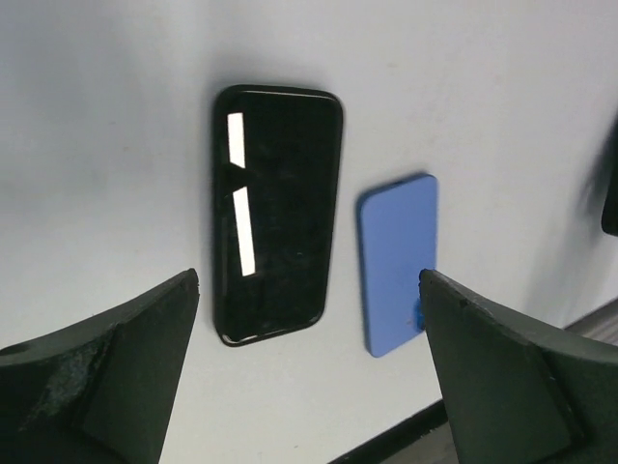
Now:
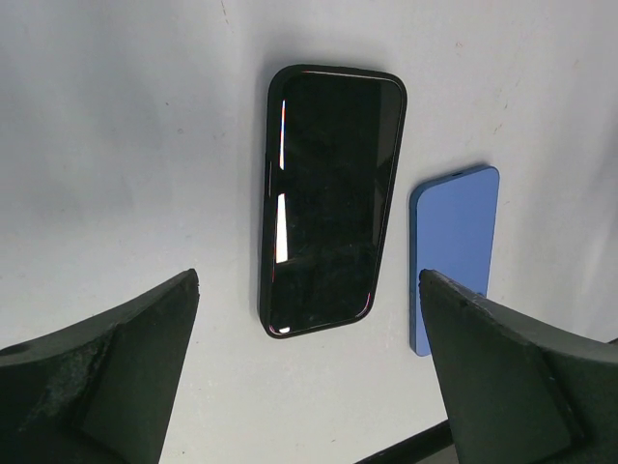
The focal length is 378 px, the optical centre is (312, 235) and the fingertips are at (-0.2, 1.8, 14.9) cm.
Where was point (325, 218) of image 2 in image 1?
[273, 228]
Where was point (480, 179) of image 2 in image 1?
[420, 186]
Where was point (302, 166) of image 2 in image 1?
[248, 179]
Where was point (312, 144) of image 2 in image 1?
[257, 158]
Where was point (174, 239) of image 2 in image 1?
[122, 247]
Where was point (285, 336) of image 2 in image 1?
[240, 344]
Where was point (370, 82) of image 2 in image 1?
[310, 100]
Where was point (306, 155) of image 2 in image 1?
[252, 168]
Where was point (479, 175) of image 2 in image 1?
[419, 183]
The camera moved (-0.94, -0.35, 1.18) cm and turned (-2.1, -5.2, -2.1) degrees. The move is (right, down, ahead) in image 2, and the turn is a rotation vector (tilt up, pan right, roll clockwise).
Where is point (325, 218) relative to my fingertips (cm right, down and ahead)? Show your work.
Same point in image 1: (273, 228)
Lens distortion: small
Without the rotation = (273, 228) rotated by (2.1, 5.2, 2.1) degrees = (308, 213)
Disparity in x = 308 − 325 = -17 px
Pixels from centre = 308 − 312 = -4 px
Depth = (focal length × move right − pixels from centre × move ahead) / disparity = (378 × (-0.94) − (-4) × 1.18) / (-17) = (-355.32 − (-4.72)) / (-17) = -350.6 / (-17) = 20.6 cm
Right of the camera = (x − centre x) × depth / focal length = (325 − 312) × 20.6 / 378 = 0.7 cm
Down from the camera = (y − centre y) × depth / focal length = (218 − 235) × 20.6 / 378 = -0.9 cm
Offset = (right, down, depth) − fingertips = (0.7, -0.9, 20.6) − (-0.2, 1.8, 14.9) = (0.9, -2.7, 5.7) cm
Is that point where the fingertips would close? no
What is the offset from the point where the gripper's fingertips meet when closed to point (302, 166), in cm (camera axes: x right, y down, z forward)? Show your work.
Same point in image 1: (248, 179)
Lens distortion: small
Without the rotation = (248, 179) rotated by (2.1, 5.2, 2.1) degrees = (285, 164)
Disparity in x = 285 − 302 = -17 px
Pixels from centre = 285 − 312 = -27 px
Depth = (focal length × move right − pixels from centre × move ahead) / disparity = (378 × (-0.94) − (-27) × 1.18) / (-17) = (-355.32 − (-31.86)) / (-17) = -323.46 / (-17) = 19.0 cm
Right of the camera = (x − centre x) × depth / focal length = (302 − 312) × 19.0 / 378 = -0.5 cm
Down from the camera = (y − centre y) × depth / focal length = (166 − 235) × 19.0 / 378 = -3.5 cm
Offset = (right, down, depth) − fingertips = (-0.5, -3.5, 19.0) − (-0.2, 1.8, 14.9) = (-0.3, -5.3, 4.1) cm
Is that point where the fingertips would close? no
